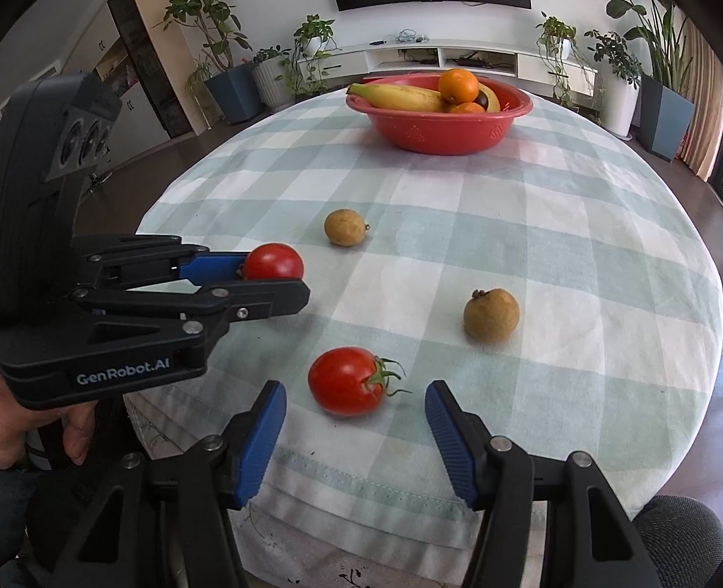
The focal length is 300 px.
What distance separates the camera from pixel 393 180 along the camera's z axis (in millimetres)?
241

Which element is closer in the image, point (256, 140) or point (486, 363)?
point (486, 363)

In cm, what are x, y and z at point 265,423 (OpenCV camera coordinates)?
(-3.1, 4.2, 8.6)

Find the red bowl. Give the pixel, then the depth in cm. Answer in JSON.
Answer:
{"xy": [440, 126], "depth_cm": 21.1}

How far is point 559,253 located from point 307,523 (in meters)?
0.211

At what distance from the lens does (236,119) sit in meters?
2.134

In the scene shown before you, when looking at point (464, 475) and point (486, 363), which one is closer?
point (464, 475)

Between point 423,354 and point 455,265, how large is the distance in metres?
0.063

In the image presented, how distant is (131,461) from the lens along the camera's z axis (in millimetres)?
53

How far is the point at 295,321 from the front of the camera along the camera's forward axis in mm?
169

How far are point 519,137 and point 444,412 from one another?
0.321m

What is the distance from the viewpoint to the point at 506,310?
12.3 cm

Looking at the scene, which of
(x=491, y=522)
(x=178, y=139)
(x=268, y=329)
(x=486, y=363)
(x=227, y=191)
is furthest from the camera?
(x=178, y=139)

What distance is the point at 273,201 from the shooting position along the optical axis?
0.847 feet

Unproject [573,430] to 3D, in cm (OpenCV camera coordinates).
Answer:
(10.1, 6.2, 10.1)

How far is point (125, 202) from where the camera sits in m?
1.975

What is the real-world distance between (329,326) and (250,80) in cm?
267.9

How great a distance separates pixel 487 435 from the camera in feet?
0.255
